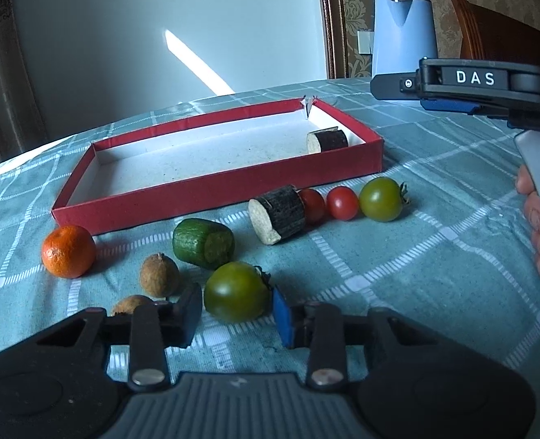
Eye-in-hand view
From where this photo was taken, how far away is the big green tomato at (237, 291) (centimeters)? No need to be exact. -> 15 centimeters.
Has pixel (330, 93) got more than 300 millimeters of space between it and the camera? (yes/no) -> Yes.
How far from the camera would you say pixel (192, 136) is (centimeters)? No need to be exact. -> 39 centimeters.
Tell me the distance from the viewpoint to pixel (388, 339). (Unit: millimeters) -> 76 millimeters.
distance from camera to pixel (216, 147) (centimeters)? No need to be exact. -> 37 centimeters.
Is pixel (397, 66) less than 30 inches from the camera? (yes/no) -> Yes.
